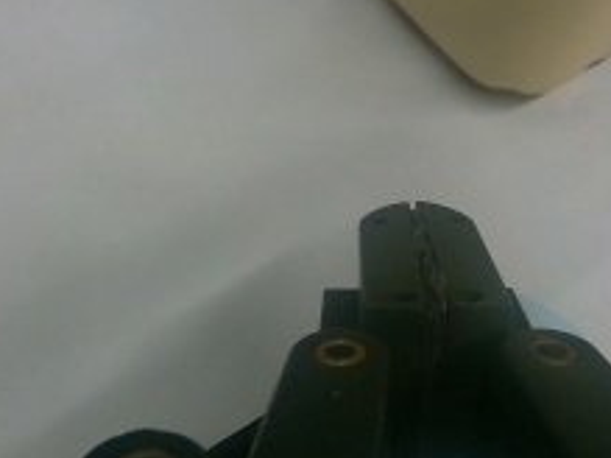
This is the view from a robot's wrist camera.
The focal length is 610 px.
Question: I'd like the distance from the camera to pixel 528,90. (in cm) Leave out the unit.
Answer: 16.0

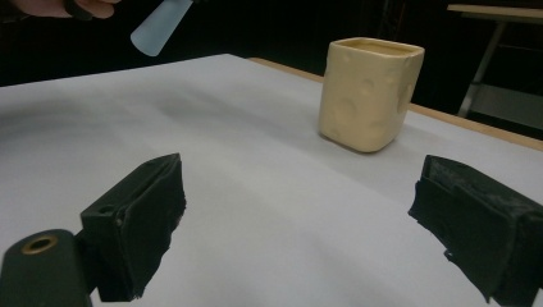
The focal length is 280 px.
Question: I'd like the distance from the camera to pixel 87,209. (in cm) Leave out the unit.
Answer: 6.2

